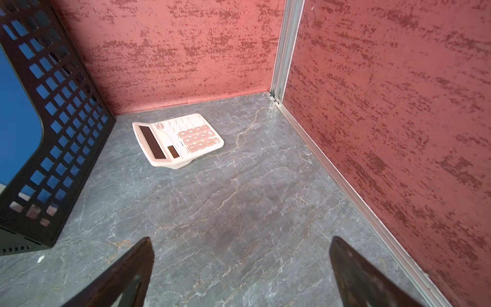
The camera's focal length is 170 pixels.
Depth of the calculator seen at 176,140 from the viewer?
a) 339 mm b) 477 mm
a)

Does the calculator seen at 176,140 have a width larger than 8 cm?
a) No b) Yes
b)

